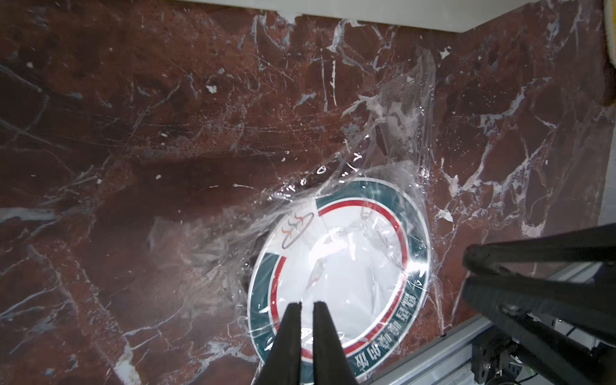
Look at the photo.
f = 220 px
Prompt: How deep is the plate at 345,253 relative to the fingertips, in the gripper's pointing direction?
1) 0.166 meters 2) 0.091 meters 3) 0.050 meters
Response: 2)

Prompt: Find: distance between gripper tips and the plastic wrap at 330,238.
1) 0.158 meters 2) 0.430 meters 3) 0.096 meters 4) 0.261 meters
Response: 3)

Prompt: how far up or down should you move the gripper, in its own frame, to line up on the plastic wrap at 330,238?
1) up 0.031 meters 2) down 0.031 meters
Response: 2)

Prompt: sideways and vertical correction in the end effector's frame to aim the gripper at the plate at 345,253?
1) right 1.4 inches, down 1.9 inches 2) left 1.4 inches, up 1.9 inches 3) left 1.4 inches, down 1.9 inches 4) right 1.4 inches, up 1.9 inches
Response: 1)

